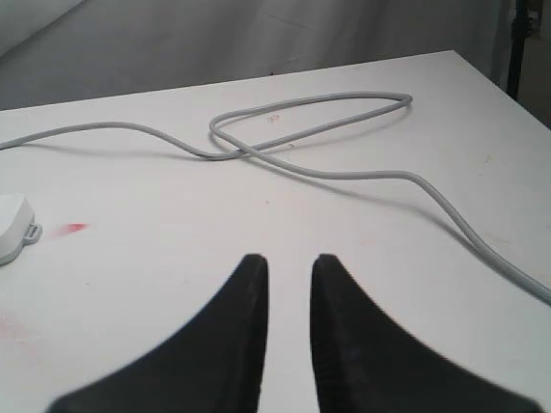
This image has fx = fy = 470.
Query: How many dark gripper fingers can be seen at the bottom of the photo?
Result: There are two dark gripper fingers.
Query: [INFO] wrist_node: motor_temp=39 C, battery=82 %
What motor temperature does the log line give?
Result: 39 C
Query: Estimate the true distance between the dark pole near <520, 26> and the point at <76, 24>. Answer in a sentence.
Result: The 3D distance between the dark pole near <520, 26> and the point at <76, 24> comes to 33.0 inches.
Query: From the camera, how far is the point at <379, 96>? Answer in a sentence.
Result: The estimated depth of the point at <379, 96> from the camera is 23.0 inches.
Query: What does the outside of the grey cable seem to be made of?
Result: It seems to be made of plastic or rubber.
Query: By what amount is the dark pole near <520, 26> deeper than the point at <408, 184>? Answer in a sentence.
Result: Along the optical axis, the dark pole near <520, 26> is offset behind the point at <408, 184> by 18.7 inches.
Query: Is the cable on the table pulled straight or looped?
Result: Looped, crossing over itself
